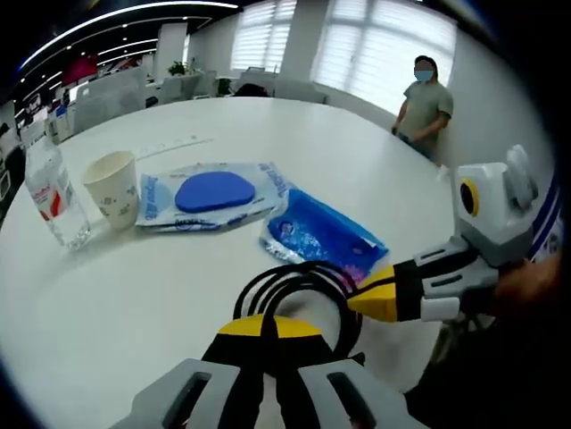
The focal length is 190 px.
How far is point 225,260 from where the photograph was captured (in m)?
0.20

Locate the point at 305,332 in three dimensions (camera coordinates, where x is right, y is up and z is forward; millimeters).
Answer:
(14, -54, 85)

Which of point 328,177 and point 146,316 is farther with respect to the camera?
point 328,177

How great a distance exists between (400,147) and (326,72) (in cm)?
226.7

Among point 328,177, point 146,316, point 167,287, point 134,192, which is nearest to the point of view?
point 146,316

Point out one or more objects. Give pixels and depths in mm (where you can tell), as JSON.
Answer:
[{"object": "white round table", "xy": [294, 144], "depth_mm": 446}, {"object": "water bottle", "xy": [53, 192]}, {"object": "coiled black cable", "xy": [299, 273]}, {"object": "paper cup", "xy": [112, 186]}, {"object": "blue tissue packet", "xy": [321, 233], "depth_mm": 206}, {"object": "person", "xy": [427, 98]}]

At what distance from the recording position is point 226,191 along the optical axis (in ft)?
0.82

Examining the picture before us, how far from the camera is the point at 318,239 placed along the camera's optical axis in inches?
8.15

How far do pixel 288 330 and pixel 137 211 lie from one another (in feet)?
0.78

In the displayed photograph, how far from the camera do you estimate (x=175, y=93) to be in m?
1.19

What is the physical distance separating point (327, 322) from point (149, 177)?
1.014ft

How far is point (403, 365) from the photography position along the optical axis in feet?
0.44

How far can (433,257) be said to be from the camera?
0.410ft

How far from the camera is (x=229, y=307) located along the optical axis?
164mm

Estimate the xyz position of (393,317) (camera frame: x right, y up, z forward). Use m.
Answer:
(0.087, -0.068, 0.111)

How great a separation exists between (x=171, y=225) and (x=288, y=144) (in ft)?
1.15

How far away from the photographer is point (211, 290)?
172mm

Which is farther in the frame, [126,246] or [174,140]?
[174,140]
